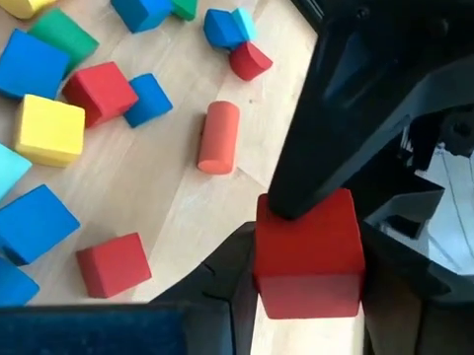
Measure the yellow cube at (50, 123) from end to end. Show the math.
True size ≈ 3.8 cm
Edges: (45, 163), (54, 100)
Size in the image = √((54 - 45)² + (163 - 100)²) = 64 px
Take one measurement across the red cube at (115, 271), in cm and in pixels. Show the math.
True size ≈ 2.9 cm
Edges: (106, 242), (122, 290)
Size in the image = √((122 - 106)² + (290 - 242)²) = 51 px
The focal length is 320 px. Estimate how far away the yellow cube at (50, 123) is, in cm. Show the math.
Distance from the camera = focal length × true size / size in the image = 320 × 3.8 / 64 = 19.0 cm
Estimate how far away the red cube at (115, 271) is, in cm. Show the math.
Distance from the camera = focal length × true size / size in the image = 320 × 2.9 / 51 = 18.2 cm
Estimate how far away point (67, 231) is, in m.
0.172
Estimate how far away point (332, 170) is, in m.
0.094
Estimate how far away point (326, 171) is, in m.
0.094
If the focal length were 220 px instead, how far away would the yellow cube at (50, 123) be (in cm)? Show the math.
Distance from the camera = focal length × true size / size in the image = 220 × 3.8 / 64 = 13.1 cm
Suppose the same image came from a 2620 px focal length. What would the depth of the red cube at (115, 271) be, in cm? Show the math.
Distance from the camera = focal length × true size / size in the image = 2620 × 2.9 / 51 = 149.0 cm
